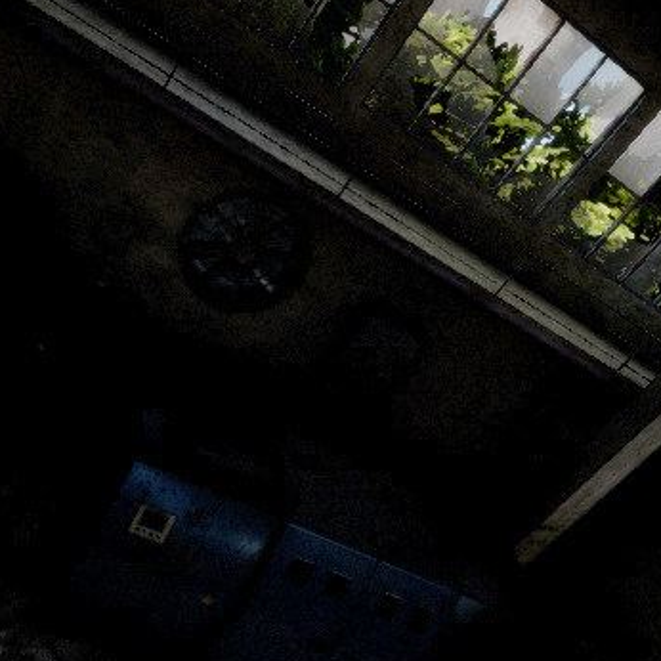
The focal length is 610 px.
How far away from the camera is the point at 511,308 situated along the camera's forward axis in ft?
27.5

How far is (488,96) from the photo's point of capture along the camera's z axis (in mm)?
15722

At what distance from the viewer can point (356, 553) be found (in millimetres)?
5956

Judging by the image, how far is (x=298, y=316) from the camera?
10.7 meters

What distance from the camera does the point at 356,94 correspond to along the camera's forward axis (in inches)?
353

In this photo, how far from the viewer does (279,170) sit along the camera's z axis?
6926 millimetres

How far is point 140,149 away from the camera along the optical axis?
8.73 metres

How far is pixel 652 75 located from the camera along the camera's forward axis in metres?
9.74

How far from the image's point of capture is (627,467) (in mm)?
9564

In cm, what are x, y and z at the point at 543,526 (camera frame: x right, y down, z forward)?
(310, 289, 992)
